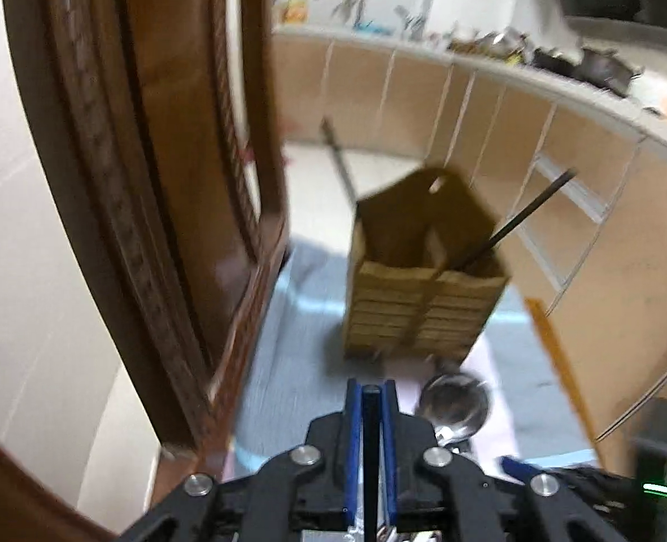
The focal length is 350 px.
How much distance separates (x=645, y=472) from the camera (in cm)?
8.2

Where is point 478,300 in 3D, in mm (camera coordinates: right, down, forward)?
(125, 24, 280)

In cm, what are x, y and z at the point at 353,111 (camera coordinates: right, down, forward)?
(10.4, -101.9, 204.6)

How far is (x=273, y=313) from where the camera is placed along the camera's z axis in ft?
1.23

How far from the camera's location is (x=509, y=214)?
3.855ft

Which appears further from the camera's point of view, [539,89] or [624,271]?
[539,89]

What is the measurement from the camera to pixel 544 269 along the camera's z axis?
909 mm

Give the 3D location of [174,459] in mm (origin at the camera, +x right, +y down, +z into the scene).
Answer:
(-92, 101, 158)

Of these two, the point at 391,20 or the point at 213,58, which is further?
the point at 391,20

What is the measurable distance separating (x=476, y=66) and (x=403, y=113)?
62.5 centimetres

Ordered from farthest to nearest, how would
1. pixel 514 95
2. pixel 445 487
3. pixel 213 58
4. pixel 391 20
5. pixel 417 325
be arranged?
pixel 391 20 → pixel 514 95 → pixel 417 325 → pixel 213 58 → pixel 445 487

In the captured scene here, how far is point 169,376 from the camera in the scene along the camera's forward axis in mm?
163

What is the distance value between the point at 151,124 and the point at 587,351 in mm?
902

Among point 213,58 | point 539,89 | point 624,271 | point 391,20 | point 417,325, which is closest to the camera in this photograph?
point 213,58

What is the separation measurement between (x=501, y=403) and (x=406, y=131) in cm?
208.0

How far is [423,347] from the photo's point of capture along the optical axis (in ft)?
1.06

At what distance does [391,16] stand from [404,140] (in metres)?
0.96

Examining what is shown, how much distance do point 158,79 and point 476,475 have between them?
22.0 centimetres

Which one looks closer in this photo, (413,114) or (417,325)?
(417,325)

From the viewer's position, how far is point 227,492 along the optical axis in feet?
0.23

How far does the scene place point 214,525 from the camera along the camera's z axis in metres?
0.06

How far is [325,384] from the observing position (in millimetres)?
320

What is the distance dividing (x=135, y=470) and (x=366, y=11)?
2683 millimetres
